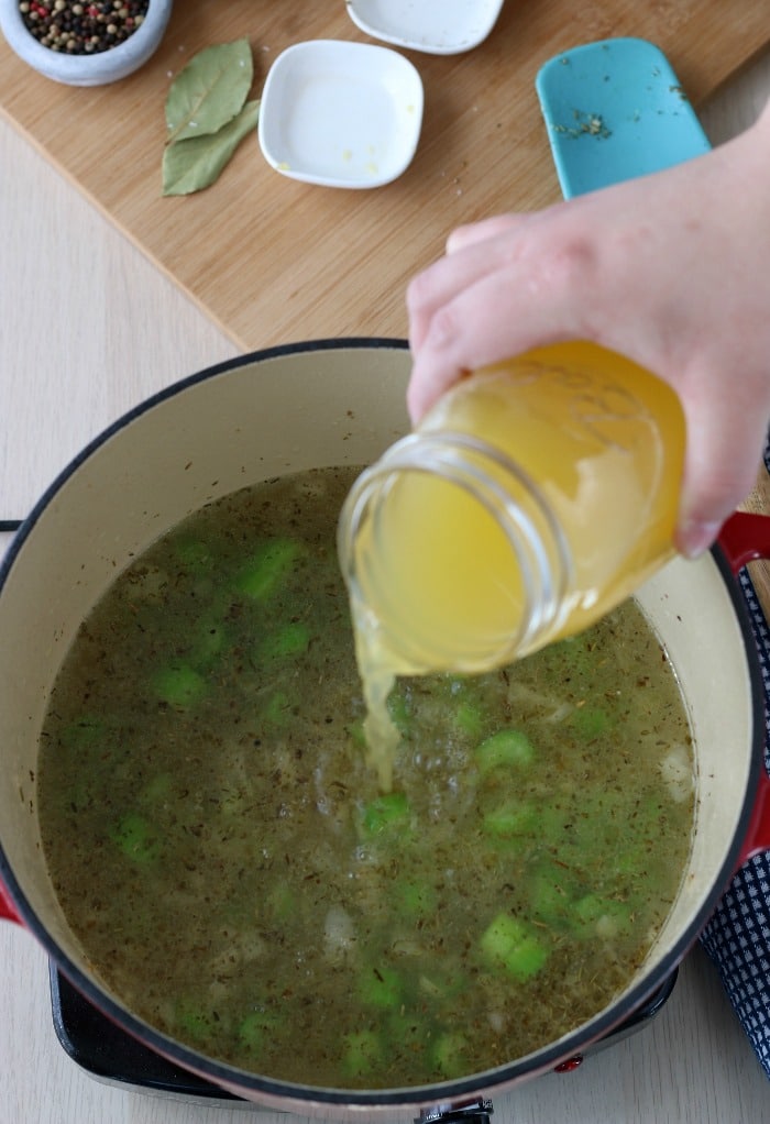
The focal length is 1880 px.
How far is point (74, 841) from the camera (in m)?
0.719
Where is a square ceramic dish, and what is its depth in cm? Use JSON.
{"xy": [341, 113], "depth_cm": 83.7}
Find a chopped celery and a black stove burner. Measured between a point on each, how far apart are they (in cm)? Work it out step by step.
Chopped celery: pixel (513, 947), depth ≈ 70.3 cm
Black stove burner: pixel (171, 1079), depth ≈ 68.6 cm
Gap in the image plane ≈ 13.4 cm
Depth gap = 70.3 − 68.6 = 1.7 cm
Total distance = √(gap in the image plane² + depth gap²) = √(13.4² + 1.7²) = 13.5 cm
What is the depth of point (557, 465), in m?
0.562
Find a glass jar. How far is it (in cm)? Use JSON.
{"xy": [514, 510], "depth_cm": 55.4}
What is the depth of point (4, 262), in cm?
84.5
